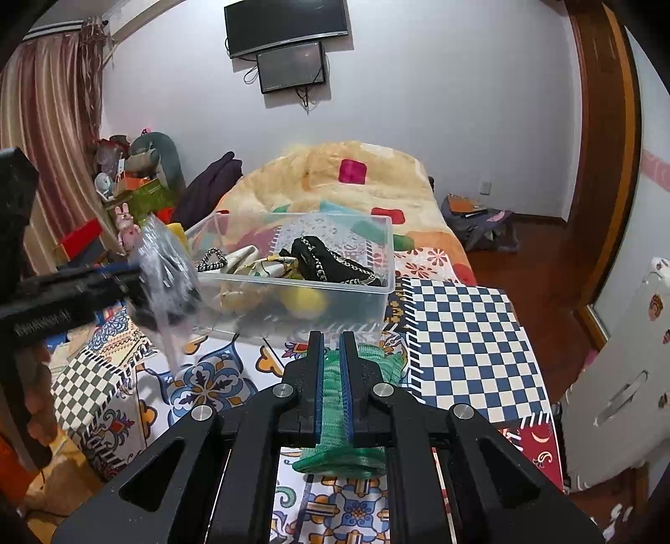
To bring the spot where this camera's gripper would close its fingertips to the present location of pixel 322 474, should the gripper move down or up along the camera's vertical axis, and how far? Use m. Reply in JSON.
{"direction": "down", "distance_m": 0.087}

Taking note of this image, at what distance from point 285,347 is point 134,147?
2153 millimetres

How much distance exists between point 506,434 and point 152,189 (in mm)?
1975

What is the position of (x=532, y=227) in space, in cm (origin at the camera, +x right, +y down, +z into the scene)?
(157.5, -39.1, 151.3)

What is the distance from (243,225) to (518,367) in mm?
383

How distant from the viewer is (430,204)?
2.306ft

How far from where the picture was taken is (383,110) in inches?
51.03

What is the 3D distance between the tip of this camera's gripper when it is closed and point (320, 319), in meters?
0.082

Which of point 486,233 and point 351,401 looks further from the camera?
point 486,233

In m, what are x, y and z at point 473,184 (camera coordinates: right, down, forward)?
(1.001, -0.643, 1.492)

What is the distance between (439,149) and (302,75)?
3.123ft

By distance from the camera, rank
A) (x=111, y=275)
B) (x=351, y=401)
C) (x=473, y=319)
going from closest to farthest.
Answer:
(x=351, y=401), (x=111, y=275), (x=473, y=319)

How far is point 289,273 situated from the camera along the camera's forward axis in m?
0.232

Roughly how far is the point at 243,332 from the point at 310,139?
1529 mm

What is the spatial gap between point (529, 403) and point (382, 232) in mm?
256

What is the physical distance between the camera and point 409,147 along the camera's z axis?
142.1cm

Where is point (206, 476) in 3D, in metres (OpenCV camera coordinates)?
(-0.032, 0.052, 0.047)

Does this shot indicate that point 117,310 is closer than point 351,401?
No

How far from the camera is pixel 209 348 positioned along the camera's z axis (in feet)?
0.770

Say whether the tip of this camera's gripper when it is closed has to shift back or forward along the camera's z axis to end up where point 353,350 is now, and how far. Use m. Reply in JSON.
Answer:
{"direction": "back", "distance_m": 0.026}

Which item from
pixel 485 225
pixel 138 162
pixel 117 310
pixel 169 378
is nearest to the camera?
pixel 169 378

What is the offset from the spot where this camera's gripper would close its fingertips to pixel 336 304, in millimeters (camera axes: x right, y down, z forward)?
(6, -16, 69)

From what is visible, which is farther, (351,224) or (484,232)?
(484,232)

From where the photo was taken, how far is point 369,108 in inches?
51.19

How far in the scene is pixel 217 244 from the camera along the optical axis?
36.4 cm

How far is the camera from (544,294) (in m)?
0.994

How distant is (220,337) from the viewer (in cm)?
24.7
